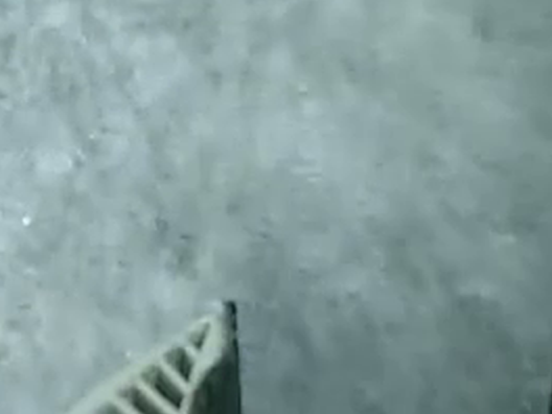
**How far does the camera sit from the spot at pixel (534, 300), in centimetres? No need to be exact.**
12 centimetres

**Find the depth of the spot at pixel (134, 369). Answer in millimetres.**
105 millimetres

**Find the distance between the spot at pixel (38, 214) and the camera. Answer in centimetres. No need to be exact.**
12 centimetres

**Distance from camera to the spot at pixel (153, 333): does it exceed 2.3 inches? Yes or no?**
Yes

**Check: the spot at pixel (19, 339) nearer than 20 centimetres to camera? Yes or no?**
Yes

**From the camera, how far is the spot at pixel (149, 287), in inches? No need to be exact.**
5 inches

